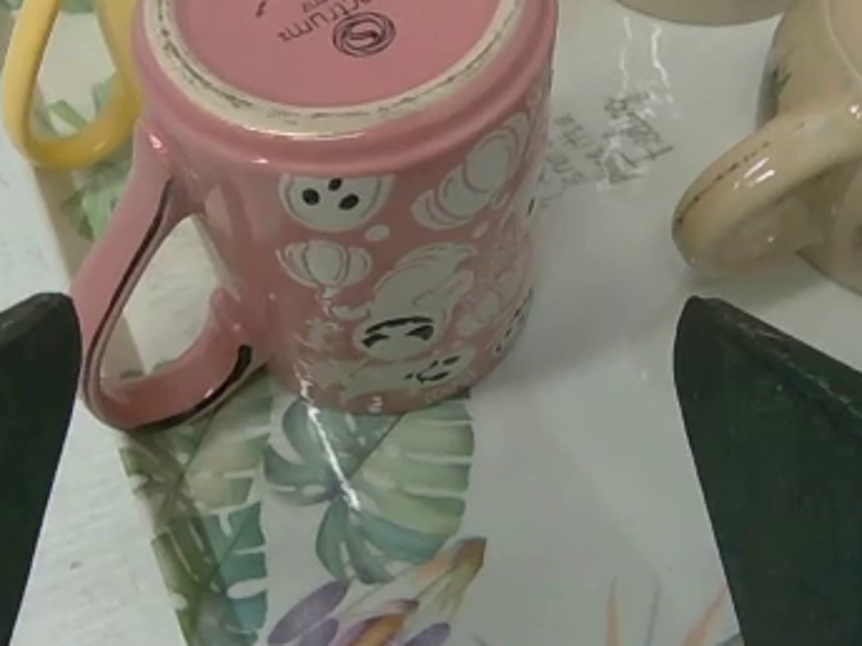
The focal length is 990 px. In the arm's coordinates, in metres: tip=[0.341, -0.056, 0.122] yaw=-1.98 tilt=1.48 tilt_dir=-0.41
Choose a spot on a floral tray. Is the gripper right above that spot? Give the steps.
Floral tray: pixel (449, 599)
Spot straight below the gripper: (412, 542)
Gap right in the picture ≈ 0.009 m
Gap up in the picture ≈ -0.013 m
Picture right, in the arm's axes = (cos(yaw), sin(yaw)) = (cos(-1.98), sin(-1.98)) = (-0.398, -0.917)
Picture up, in the arm's axes = (-sin(yaw), cos(yaw)) = (0.917, -0.398)
Move = gap right × picture right + gap up × picture up = 0.009 × (-0.398, -0.917) + (-0.013) × (0.917, -0.398) = (-0.016, -0.003) m
Goal = tip + move = (0.341, -0.056) + (-0.016, -0.003) = (0.325, -0.059) m
Distance to move = √((-0.016)² + (-0.003)²) = 0.016 m
Lined up (within 0.02 m)? 0.016 < 0.02, so yes
